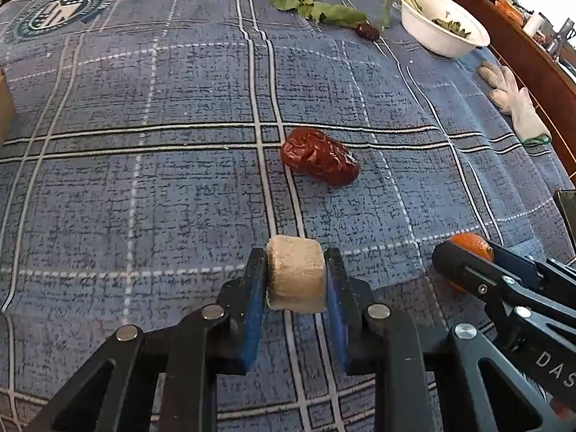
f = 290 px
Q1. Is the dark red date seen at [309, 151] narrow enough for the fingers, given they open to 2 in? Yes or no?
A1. Yes.

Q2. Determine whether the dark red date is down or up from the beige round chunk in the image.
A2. Up.

